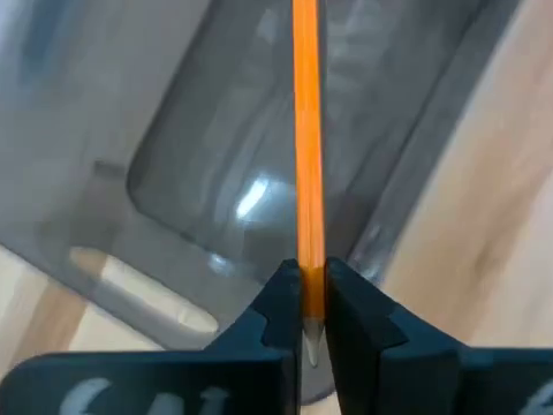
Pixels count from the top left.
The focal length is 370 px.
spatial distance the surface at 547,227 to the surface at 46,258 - 24.6 centimetres
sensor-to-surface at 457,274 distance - 16.8 centimetres
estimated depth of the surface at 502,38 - 17.3 centimetres
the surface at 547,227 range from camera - 16.4 centimetres
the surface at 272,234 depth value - 17.8 centimetres
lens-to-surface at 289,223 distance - 17.8 centimetres
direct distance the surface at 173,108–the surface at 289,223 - 8.3 centimetres
